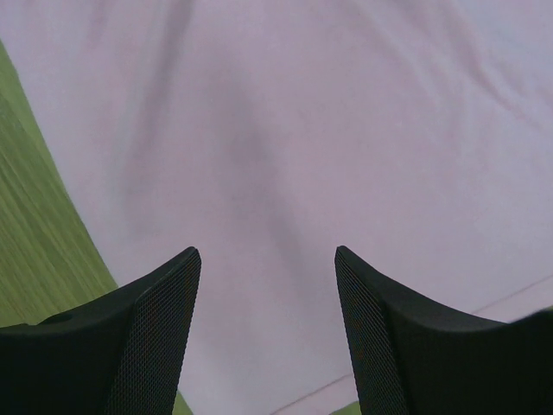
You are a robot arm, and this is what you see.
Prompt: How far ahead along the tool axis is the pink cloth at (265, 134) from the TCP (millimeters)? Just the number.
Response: 108

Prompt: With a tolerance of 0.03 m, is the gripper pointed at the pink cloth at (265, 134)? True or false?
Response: True

